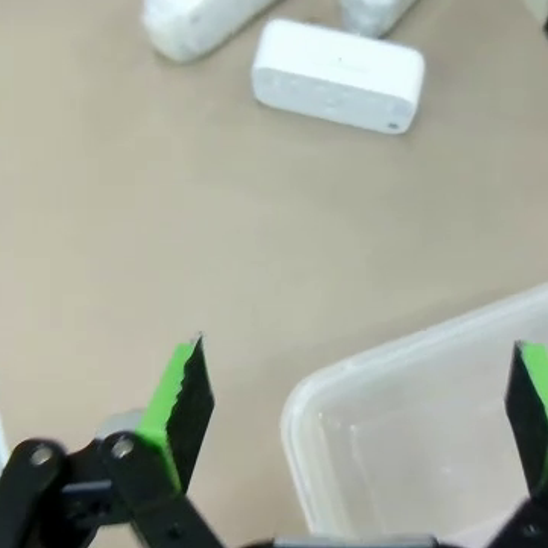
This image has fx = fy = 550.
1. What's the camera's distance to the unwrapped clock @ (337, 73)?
Maybe 41.7 centimeters.
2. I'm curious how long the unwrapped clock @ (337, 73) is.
It's about 13.3 centimeters long.
